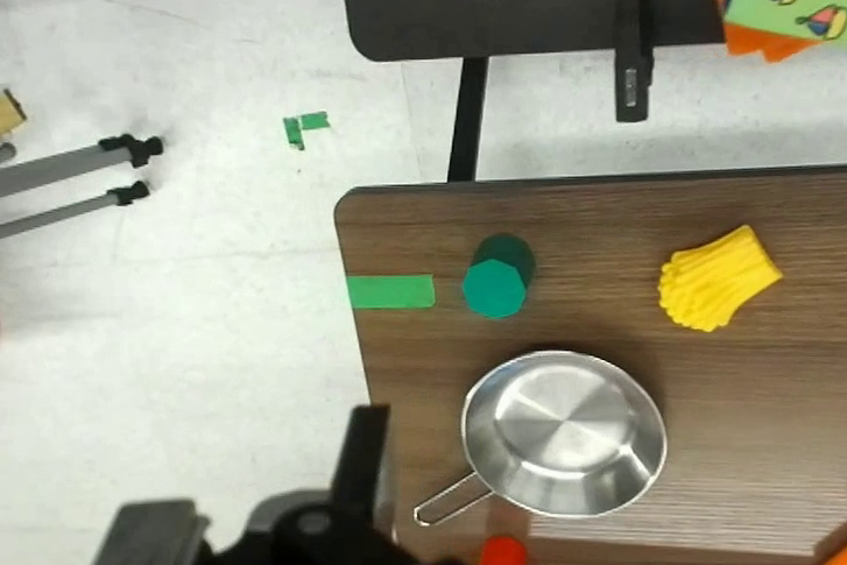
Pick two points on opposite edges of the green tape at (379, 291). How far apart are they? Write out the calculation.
Physical size ≈ 5.8 cm
Opposite edges: (350, 293), (434, 291)
Size in pixels = √((434 - 350)² + (293 - 291)²) = 84 px
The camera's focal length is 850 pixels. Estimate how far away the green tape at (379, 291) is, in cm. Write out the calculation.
Depth = focal length · physical size / size in pixels = 850 · 5.8 / 84 = 58.7 cm
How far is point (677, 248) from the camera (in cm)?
51.8
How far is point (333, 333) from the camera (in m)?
1.463
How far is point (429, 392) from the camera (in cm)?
61.0
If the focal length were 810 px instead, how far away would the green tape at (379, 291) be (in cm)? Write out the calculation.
Depth = focal length · physical size / size in pixels = 810 · 5.8 / 84 = 55.9 cm
